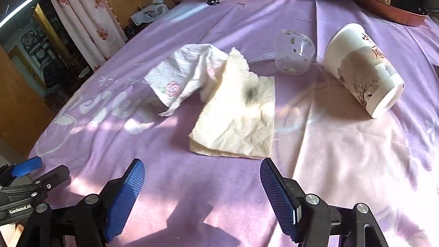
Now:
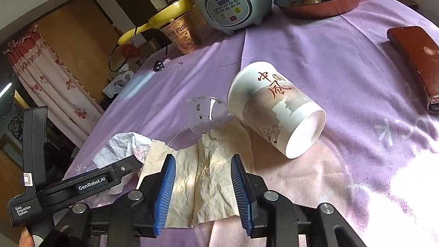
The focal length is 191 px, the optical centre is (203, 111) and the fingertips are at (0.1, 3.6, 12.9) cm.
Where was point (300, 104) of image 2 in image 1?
[394, 72]
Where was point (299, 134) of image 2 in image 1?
[387, 97]
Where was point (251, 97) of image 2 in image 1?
[356, 49]
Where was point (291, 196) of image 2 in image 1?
[368, 150]
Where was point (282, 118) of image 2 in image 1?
[382, 77]
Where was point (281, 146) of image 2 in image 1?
[373, 101]
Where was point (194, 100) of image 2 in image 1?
[288, 33]
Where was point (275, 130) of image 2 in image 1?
[374, 84]
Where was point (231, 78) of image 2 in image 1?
[305, 32]
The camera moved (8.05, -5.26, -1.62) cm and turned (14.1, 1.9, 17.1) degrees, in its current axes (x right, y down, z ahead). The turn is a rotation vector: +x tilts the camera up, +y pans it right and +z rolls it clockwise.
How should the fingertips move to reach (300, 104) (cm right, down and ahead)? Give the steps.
Same point in image 1: (394, 72)
Lens distortion: too large to triangulate
Depth by eye ~ 13.8 cm
Right of the camera ~ 7.7 cm
Down from the camera ~ -0.6 cm
From the fingertips = (right, down, depth) - fingertips = (7.7, -0.6, 13.8) - (0.1, 3.6, 12.9) = (7.6, -4.2, 0.9) cm
Between the fingers? no
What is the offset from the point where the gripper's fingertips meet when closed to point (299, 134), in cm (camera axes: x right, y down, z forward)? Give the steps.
Same point in image 1: (387, 97)
Lens distortion: too large to triangulate
Depth by eye ~ 13.8 cm
Right of the camera ~ 7.6 cm
Down from the camera ~ 1.8 cm
From the fingertips = (right, down, depth) - fingertips = (7.6, 1.8, 13.8) - (0.1, 3.6, 12.9) = (7.5, -1.8, 0.9) cm
Between the fingers? no
